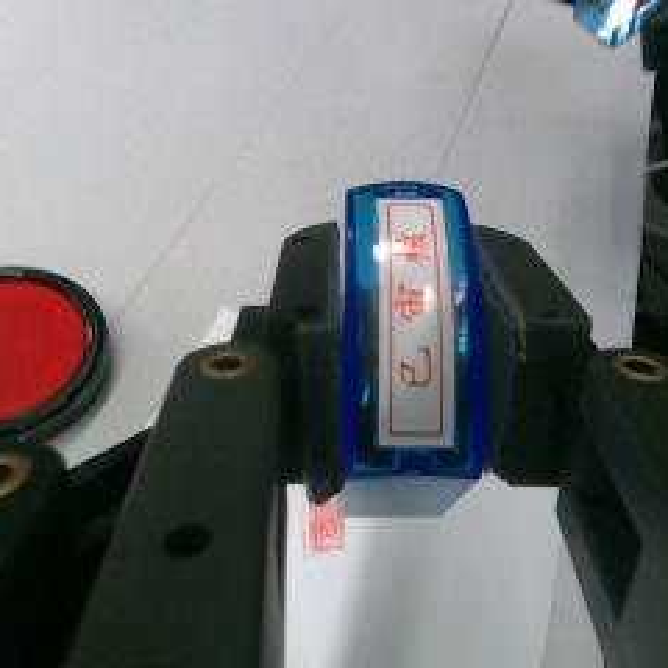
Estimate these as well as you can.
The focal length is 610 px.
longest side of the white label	0.041 metres
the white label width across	0.012 metres
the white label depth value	0.095 metres
